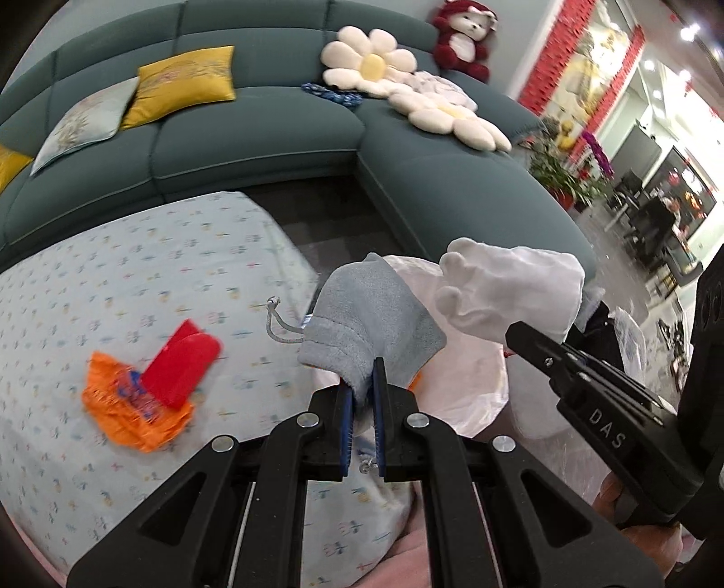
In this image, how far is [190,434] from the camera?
0.710ft

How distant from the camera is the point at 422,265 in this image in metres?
0.387

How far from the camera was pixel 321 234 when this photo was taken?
101.9 centimetres

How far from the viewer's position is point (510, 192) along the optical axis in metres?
0.732

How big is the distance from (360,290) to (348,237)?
3.049 feet

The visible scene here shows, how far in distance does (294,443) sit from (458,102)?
1499 millimetres

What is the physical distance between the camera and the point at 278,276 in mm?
350

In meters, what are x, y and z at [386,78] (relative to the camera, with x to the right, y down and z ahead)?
(0.115, -1.071, 1.072)

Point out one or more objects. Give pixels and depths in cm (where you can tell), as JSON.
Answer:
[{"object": "white bin liner", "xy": [466, 389], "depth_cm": 37.2}, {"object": "floral tablecloth", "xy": [136, 290], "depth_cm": 28.0}, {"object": "grey drawstring pouch", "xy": [371, 324], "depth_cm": 13.0}, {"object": "white knit glove", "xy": [512, 290], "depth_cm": 14.6}, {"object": "orange plastic bag", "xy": [131, 407]}]

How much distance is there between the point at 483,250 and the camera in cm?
16.5

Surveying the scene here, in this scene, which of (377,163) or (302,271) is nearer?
(302,271)

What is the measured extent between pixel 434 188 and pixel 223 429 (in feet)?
2.200

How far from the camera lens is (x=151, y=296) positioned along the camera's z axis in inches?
11.16

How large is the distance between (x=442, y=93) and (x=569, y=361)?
4.723 ft

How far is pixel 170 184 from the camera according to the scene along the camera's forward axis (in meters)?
0.631

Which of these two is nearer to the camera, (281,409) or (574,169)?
(281,409)

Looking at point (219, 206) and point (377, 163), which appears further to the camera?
point (377, 163)

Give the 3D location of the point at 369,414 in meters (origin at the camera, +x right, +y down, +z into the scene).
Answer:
(0.003, 0.053, 0.114)
